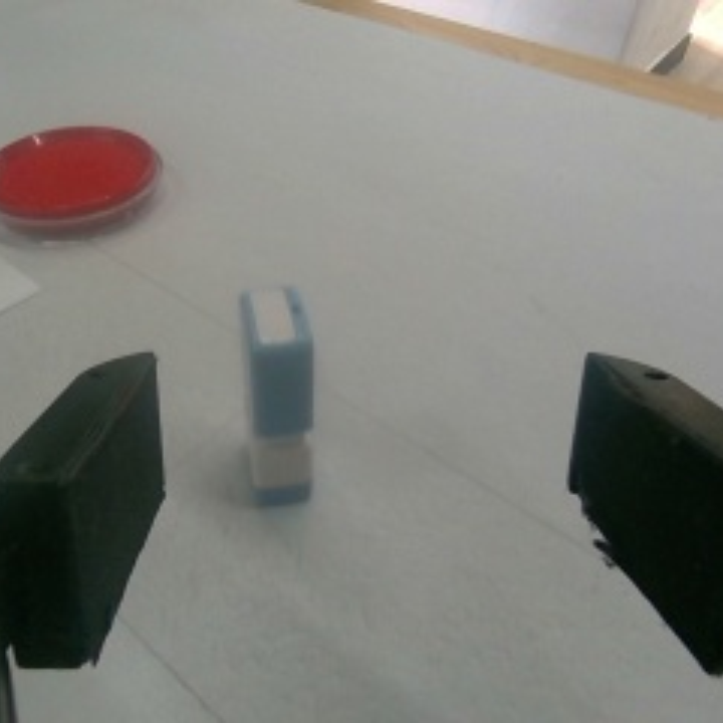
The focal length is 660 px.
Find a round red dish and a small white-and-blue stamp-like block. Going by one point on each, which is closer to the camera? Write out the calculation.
Round red dish: at (67, 176), depth ≈ 28.7 cm
Small white-and-blue stamp-like block: at (272, 311), depth ≈ 15.1 cm
Depths: 15.1 < 28.7
Closer: small white-and-blue stamp-like block
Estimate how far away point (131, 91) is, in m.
0.379
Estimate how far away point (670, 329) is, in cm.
23.7
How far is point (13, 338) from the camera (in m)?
0.231
